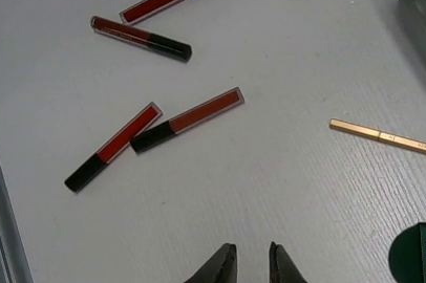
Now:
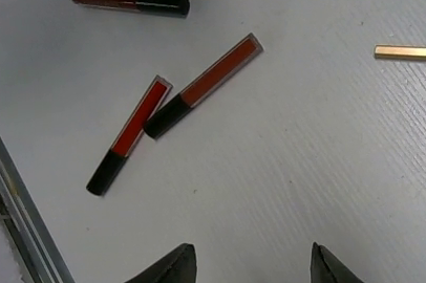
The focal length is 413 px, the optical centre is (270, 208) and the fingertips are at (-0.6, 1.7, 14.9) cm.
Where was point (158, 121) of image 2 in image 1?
[144, 138]
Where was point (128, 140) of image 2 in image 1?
[113, 149]
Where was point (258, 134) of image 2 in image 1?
[227, 167]
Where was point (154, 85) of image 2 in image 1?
[148, 109]
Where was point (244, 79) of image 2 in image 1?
[224, 121]
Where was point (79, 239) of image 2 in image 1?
[43, 228]
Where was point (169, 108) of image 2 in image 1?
[156, 130]
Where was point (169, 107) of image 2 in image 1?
[156, 129]
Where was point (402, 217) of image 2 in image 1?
[330, 253]
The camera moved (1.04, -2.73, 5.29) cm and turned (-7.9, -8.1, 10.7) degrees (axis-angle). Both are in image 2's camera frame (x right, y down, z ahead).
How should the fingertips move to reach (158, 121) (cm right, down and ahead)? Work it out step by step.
Match in image 1: (144, 138)
Lens distortion: small
With the camera's turn undone = (144, 138) rotated by (7.9, 8.1, -10.7) degrees = (187, 101)
Shift in x = 187 − 158 = 29 px
Pixels from centre = 187 − 270 = -83 px
Depth = (focal length × move right − pixels from centre × move ahead) ÷ shift = (413 × 1.04 − (-83) × 5.29) ÷ 29 = (429.52 − (-439.07)) ÷ 29 = 868.59 ÷ 29 = 30.0 cm
Right of the camera = (x − centre x) × depth ÷ focal length = (158 − 270) × 30.0 ÷ 413 = -8.1 cm
Down from the camera = (y − centre y) × depth ÷ focal length = (121 − 208) × 30.0 ÷ 413 = -6.3 cm
From the fingertips = (right, down, depth) − fingertips = (-8.1, -6.3, 30.0) − (-0.6, 1.7, 14.9) = (-7.5, -8.0, 15.1) cm
Between the fingers? no
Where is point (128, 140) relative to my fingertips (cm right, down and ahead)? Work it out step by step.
Match in image 1: (113, 149)
Lens distortion: small
With the camera's turn undone = (113, 149) rotated by (7.9, 8.1, -10.7) degrees = (161, 118)
Shift in x = 161 − 128 = 33 px
Pixels from centre = 161 − 270 = -109 px
Depth = (focal length × move right − pixels from centre × move ahead) ÷ shift = (413 × 1.04 − (-109) × 5.29) ÷ 33 = (429.52 − (-576.61)) ÷ 33 = 1006.13 ÷ 33 = 30.5 cm
Right of the camera = (x − centre x) × depth ÷ focal length = (128 − 270) × 30.5 ÷ 413 = -10.5 cm
Down from the camera = (y − centre y) × depth ÷ focal length = (140 − 208) × 30.5 ÷ 413 = -5.0 cm
From the fingertips = (right, down, depth) − fingertips = (-10.5, -5.0, 30.5) − (-0.6, 1.7, 14.9) = (-9.9, -6.7, 15.6) cm
Between the fingers? no
